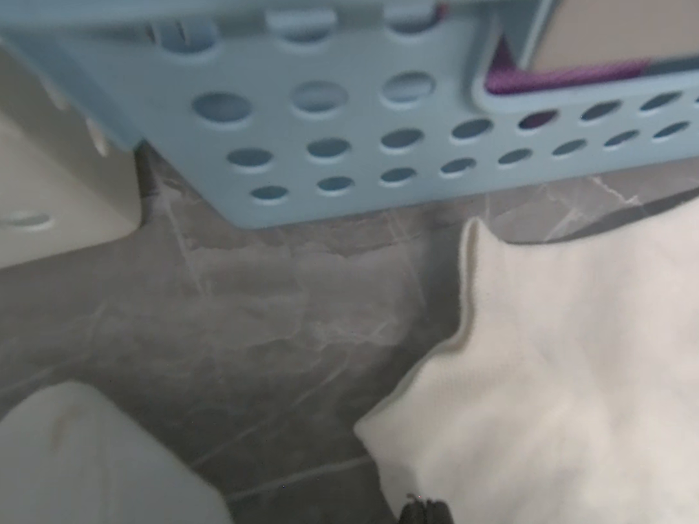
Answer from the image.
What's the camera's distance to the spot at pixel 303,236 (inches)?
5 inches.
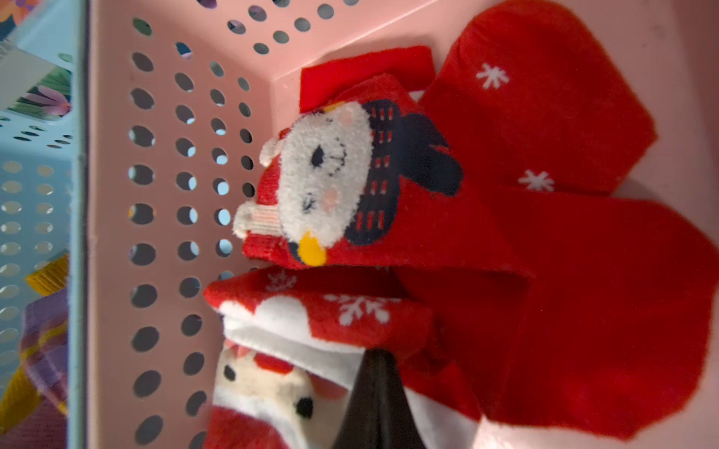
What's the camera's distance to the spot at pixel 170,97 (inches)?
4 inches.
